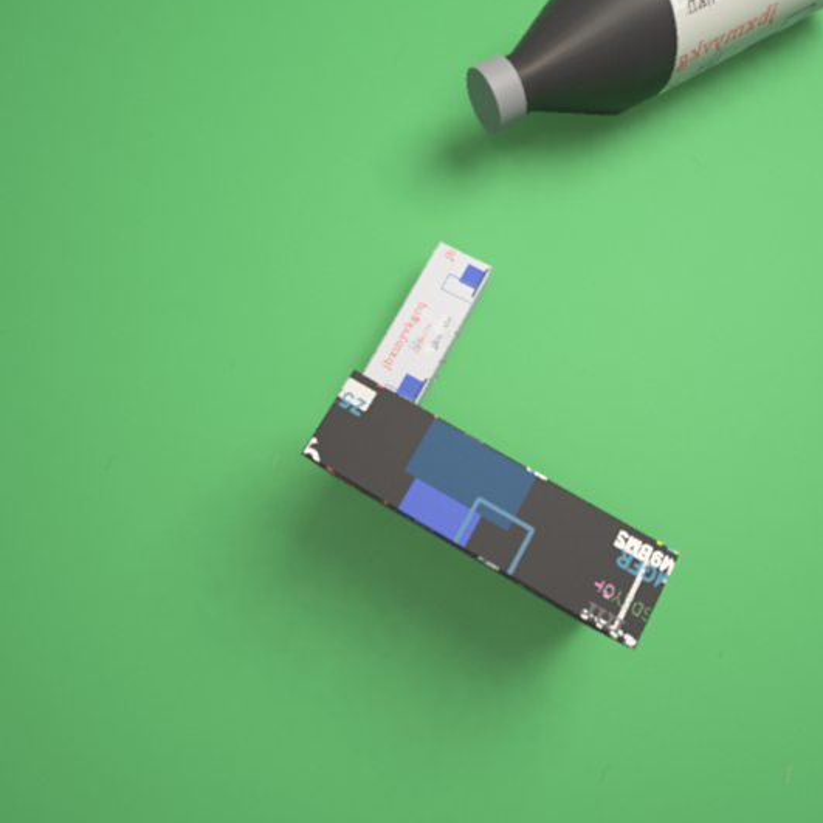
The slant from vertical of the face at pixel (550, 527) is 90°.
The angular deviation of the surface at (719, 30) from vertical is 25°.
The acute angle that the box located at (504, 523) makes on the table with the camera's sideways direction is 30°.
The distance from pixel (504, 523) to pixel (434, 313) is 11 cm.
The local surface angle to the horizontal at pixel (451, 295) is 0°.
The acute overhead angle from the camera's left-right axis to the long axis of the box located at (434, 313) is 61°.
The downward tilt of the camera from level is 78°.
